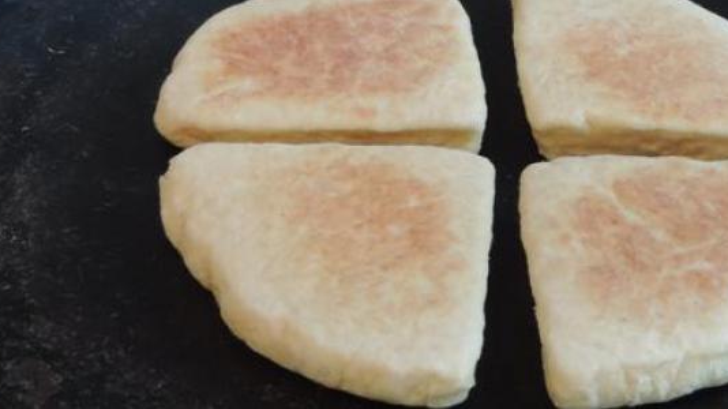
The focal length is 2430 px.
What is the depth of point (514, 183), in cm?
68.2
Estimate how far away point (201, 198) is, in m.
0.646
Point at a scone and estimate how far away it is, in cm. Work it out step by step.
Position in the image: (342, 258)
Opposite edges: (160, 184), (481, 318)
Span in the image = √((481 − 160)² + (318 − 184)²) = 348 px
Real span ≈ 9.1 cm
Distance from the camera = focal length × real span / span in the image = 2430 × 9.1 / 348 = 63.5 cm
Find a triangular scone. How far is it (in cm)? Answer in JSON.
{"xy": [655, 74], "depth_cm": 70.5}
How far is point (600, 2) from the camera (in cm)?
73.5
